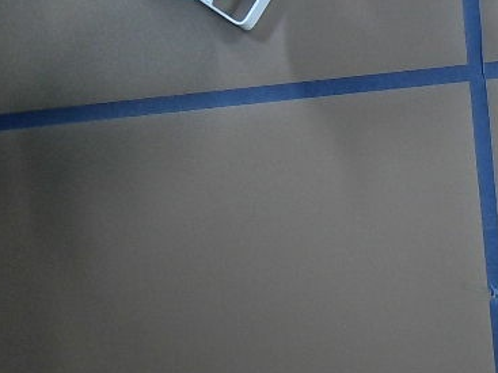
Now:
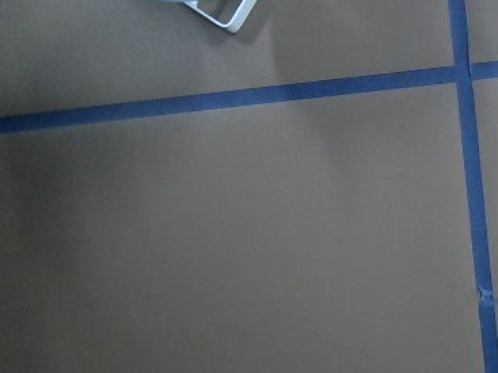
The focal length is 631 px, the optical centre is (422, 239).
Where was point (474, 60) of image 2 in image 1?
[487, 59]
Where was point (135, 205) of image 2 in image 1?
[148, 201]
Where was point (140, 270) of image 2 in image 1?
[153, 266]
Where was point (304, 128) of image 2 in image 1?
[317, 126]
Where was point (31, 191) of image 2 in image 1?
[45, 187]
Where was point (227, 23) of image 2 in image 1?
[242, 20]
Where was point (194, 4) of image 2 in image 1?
[210, 2]
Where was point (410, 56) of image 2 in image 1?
[423, 54]
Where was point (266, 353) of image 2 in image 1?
[277, 350]
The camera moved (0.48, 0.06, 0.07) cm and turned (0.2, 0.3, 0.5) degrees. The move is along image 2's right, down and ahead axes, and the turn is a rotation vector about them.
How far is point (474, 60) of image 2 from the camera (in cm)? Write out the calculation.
Match in image 1: (487, 59)
Lens distortion: small
Corrected for the turn = (487, 59) rotated by (-0.2, -0.3, -0.5) degrees = (482, 61)
Parallax in x = 482 - 474 = 8 px, too small to triangulate
Depth by eye ≈ 37.2 cm
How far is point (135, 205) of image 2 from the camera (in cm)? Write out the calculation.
Match in image 1: (148, 201)
Lens distortion: small
Corrected for the turn = (148, 201) rotated by (-0.2, -0.3, -0.5) degrees = (144, 206)
Parallax in x = 144 - 135 = 9 px, too small to triangulate
Depth by eye ≈ 38.2 cm
